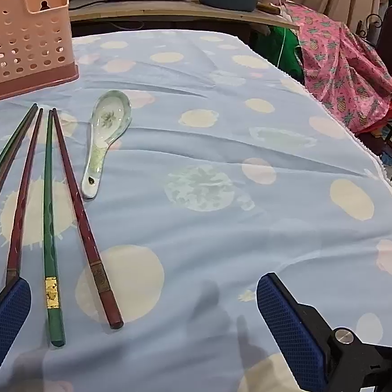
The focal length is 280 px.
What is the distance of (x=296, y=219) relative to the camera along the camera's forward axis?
198mm

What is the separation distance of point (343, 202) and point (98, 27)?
761mm

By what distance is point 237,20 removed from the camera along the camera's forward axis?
784mm

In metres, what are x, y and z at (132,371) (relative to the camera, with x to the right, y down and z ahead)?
(-0.028, 0.087, 0.116)

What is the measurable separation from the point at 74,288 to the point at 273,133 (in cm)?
22.8

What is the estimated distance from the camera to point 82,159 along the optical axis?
21.6 centimetres

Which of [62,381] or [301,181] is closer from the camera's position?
[62,381]

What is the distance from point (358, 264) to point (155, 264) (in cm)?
14.7

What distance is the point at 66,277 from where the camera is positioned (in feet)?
0.477

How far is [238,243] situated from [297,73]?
0.945 meters

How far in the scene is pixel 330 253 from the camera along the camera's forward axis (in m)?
0.181

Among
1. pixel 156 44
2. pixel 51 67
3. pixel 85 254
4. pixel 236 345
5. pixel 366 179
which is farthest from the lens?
pixel 156 44

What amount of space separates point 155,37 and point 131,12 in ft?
0.790

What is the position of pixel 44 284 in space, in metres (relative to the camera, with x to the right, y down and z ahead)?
(-0.087, 0.053, 0.139)

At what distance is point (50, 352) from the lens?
114mm

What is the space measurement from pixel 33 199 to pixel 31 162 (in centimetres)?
4.6

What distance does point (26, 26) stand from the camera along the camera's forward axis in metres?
0.244

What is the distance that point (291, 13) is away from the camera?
0.910 meters

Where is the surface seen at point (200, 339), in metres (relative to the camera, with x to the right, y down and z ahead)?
(0.005, 0.075, 0.133)

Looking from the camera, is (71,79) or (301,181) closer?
(301,181)

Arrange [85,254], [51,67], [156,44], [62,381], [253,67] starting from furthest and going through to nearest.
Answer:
[156,44] > [253,67] > [51,67] > [85,254] > [62,381]

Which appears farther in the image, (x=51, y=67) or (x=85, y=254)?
(x=51, y=67)

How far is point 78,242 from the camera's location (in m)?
0.163
